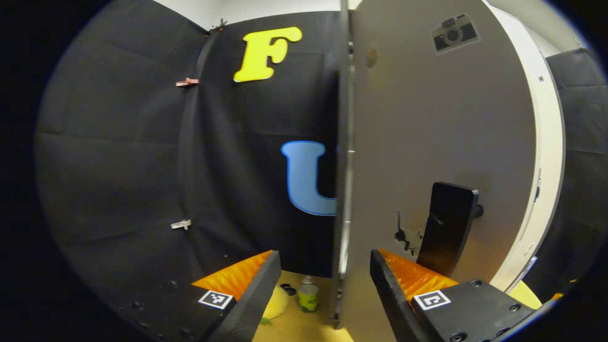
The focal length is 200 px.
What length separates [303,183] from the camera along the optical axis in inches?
28.77

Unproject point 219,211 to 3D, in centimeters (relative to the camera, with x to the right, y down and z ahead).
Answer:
(-39.1, 21.3, 82.9)

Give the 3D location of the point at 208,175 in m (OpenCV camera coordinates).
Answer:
(-0.432, 0.030, 0.818)

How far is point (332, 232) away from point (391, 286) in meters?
0.675

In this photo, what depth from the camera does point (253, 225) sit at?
0.800 m

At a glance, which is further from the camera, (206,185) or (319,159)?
(206,185)

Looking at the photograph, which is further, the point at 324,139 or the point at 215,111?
the point at 215,111

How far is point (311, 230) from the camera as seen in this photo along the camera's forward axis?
2.439 ft

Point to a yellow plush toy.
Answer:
(275, 304)

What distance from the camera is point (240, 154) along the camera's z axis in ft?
2.553

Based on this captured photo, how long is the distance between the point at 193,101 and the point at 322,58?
62.3 centimetres

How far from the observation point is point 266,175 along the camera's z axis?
76.0cm

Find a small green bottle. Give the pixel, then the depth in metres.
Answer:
[306,296], 0.480 metres

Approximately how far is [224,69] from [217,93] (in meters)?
0.146

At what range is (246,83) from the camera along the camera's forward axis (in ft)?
2.446

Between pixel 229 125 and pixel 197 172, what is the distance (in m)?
0.286

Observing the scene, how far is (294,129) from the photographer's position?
717 millimetres

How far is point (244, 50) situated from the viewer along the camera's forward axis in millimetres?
736
